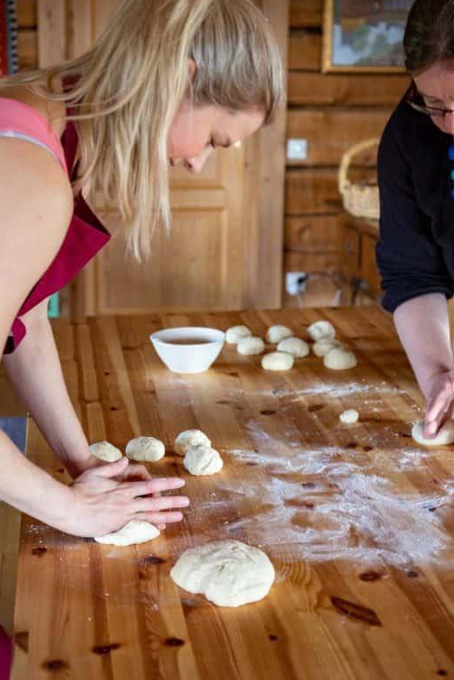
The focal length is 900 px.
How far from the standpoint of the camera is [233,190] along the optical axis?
4529mm

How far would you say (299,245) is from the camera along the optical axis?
4.61 metres

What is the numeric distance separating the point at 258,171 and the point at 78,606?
11.9 feet

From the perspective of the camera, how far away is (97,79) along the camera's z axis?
3.59ft

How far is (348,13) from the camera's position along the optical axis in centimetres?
428

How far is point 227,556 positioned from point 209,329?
88 centimetres

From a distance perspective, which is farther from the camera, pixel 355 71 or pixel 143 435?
pixel 355 71

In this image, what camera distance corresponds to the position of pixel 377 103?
14.7 ft

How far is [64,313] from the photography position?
4473mm

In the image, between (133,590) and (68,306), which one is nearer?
(133,590)

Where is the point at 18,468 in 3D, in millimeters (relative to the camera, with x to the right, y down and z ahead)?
(-251, 155, 1086)

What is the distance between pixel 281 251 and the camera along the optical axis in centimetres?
457

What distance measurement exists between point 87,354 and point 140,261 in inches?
29.8

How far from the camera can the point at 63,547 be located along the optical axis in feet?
3.84

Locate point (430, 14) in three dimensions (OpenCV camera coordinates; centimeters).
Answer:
(30, -47, 129)

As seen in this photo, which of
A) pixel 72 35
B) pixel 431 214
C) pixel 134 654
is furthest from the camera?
pixel 72 35

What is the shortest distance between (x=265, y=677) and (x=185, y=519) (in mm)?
355

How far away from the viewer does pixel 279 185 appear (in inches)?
175

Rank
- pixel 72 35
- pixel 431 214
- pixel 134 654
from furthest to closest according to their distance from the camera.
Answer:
1. pixel 72 35
2. pixel 431 214
3. pixel 134 654

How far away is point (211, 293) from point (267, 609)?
11.9 feet

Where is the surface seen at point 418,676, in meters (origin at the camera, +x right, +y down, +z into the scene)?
(0.19, 0.34, 0.91)

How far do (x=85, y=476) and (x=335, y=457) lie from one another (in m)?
0.40

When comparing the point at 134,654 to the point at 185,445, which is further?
the point at 185,445
